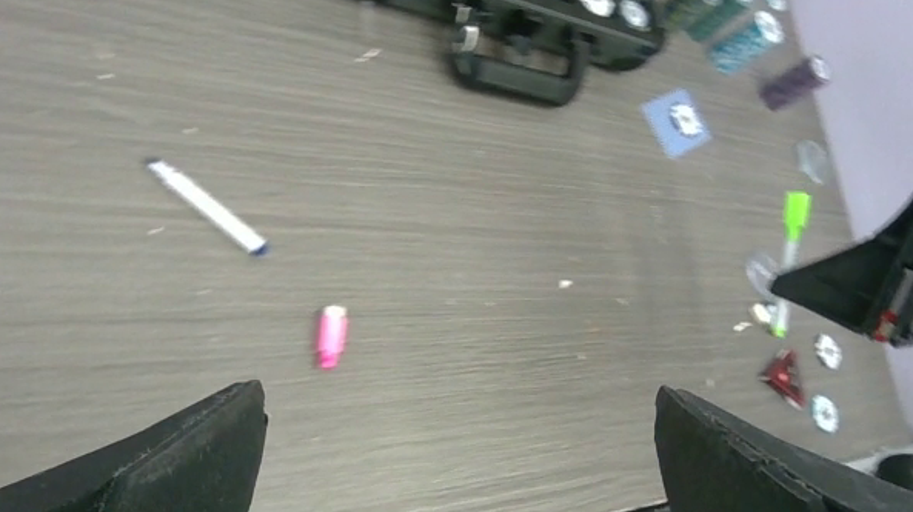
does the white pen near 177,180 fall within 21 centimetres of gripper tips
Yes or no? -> no
